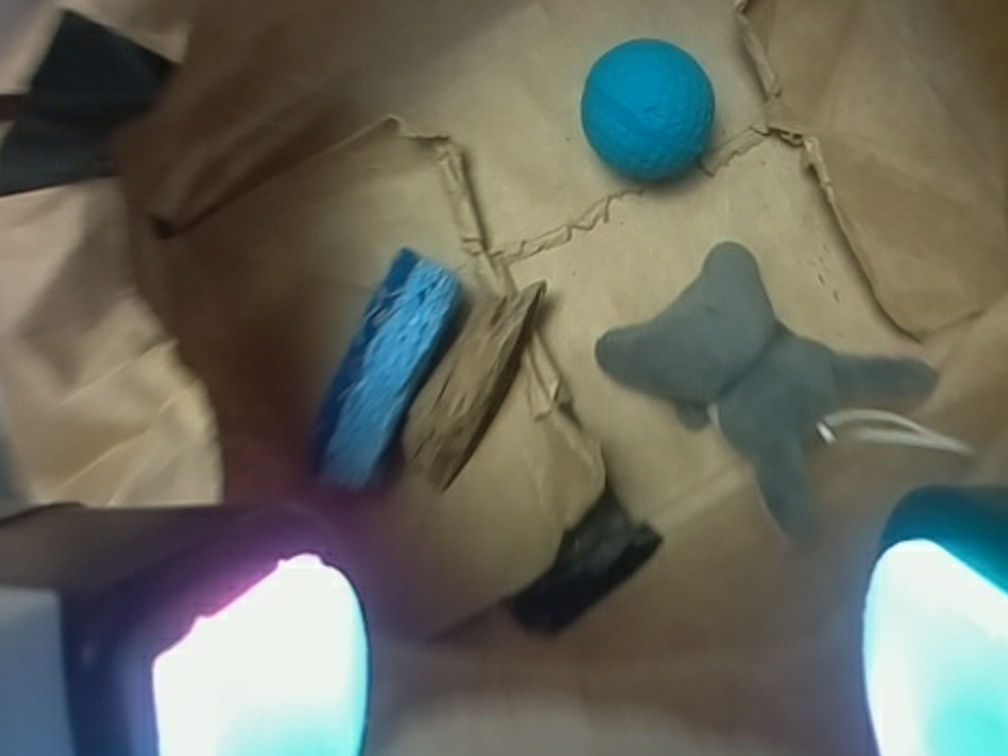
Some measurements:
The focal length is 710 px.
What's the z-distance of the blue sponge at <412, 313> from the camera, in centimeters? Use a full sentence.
From the viewpoint of this photo, the blue sponge at <412, 313> is 20.4 cm away.

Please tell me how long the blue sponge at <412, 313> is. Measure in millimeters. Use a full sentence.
Physically, the blue sponge at <412, 313> is about 69 mm in length.

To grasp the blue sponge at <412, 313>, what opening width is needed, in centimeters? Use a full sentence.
Measured across, the blue sponge at <412, 313> comes to 2.3 cm.

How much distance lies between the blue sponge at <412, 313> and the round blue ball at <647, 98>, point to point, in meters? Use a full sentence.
The vector from the blue sponge at <412, 313> to the round blue ball at <647, 98> has a length of 0.091 m.

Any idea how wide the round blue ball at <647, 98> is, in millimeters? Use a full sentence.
The width of the round blue ball at <647, 98> is 39 mm.

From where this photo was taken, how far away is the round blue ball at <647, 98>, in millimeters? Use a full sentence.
The z-distance from the camera to the round blue ball at <647, 98> is 203 mm.

